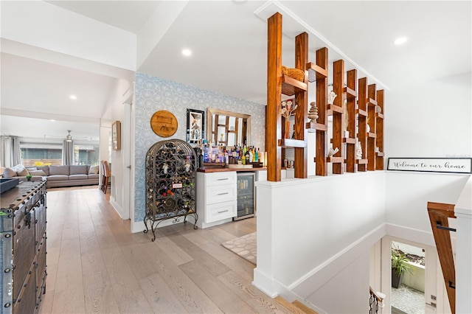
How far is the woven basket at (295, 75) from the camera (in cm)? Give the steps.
Edges: (287, 70), (304, 77)
Real size ≈ 16.7 cm
Apparent size = √((304 − 287)² + (77 − 70)²) = 18 px
Focal length ≈ 200 px
Distance = focal length × real size ÷ apparent size = 200 × 16.7 ÷ 18 = 185.6 cm
